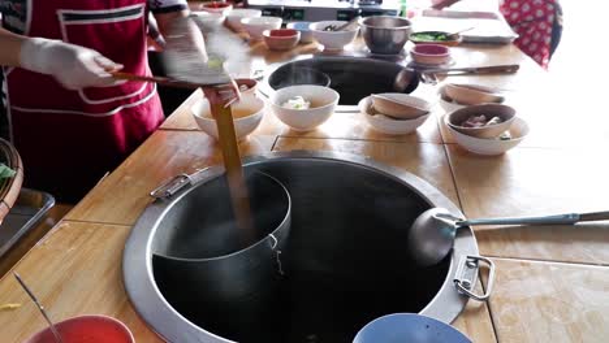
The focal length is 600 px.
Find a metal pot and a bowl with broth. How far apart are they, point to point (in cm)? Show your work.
Metal pot: pixel (385, 34), depth: about 188.1 cm
Bowl with broth: pixel (240, 116), depth: about 145.0 cm
Gap across the image: about 51.1 cm
Depth gap = 188.1 - 145.0 = 43.1 cm
Total distance = sqrt(gap across the image^2 + depth gap^2) = sqrt(51.1^2 + 43.1^2) = 66.8 cm
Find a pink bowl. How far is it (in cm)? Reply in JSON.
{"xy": [431, 53], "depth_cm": 183.5}
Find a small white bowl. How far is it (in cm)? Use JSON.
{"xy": [491, 142], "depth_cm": 128.5}
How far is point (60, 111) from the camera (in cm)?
154.0
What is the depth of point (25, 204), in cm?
130.2
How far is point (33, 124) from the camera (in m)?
1.55
